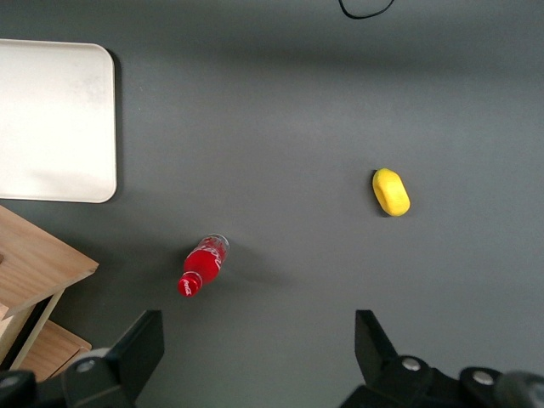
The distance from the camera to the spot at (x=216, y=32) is 55.5 cm.
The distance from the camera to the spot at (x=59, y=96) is 56.6 cm.
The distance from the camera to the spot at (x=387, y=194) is 54.6 cm.
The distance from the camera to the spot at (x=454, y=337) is 63.8 cm.
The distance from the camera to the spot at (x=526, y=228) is 61.0 cm.
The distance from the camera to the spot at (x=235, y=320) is 62.7 cm.
